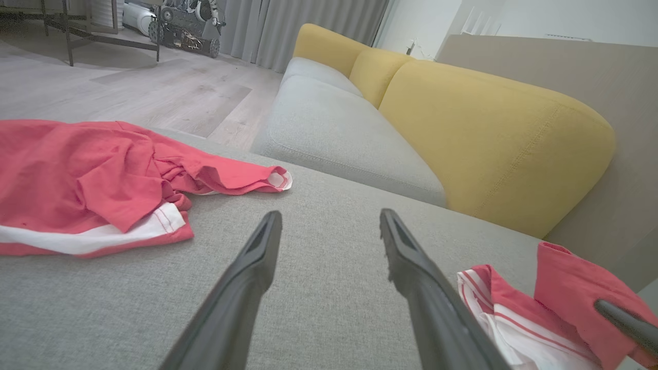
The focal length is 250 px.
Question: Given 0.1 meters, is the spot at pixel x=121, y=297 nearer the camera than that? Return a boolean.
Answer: false

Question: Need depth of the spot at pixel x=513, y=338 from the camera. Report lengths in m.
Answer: roughly 0.234 meters

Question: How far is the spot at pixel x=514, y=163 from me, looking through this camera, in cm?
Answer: roughly 62.1 centimeters

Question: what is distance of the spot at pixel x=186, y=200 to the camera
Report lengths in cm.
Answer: roughly 25.7 centimeters

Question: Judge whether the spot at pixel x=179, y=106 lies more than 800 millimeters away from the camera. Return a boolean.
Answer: true

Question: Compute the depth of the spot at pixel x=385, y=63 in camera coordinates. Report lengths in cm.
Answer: roughly 167.5 centimeters

